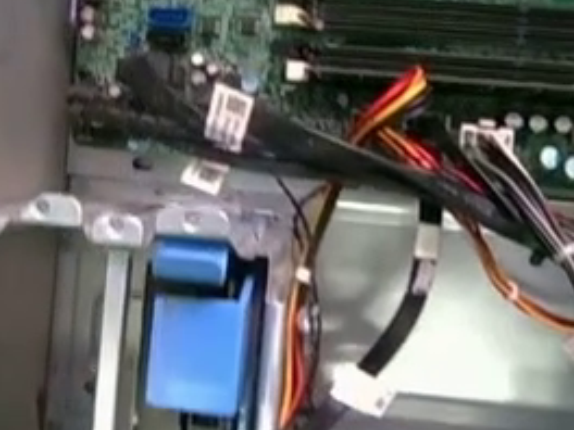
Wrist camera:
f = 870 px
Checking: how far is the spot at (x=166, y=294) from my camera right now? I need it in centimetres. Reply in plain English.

Around 20.3 centimeters.

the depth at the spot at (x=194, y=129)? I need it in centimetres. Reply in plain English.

That's 27.5 centimeters.

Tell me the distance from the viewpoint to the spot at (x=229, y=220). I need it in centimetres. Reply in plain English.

I'd say 20.2 centimeters.

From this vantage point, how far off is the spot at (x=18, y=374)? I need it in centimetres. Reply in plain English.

Maybe 32.0 centimeters.

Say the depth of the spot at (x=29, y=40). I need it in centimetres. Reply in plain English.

Close to 28.9 centimeters.

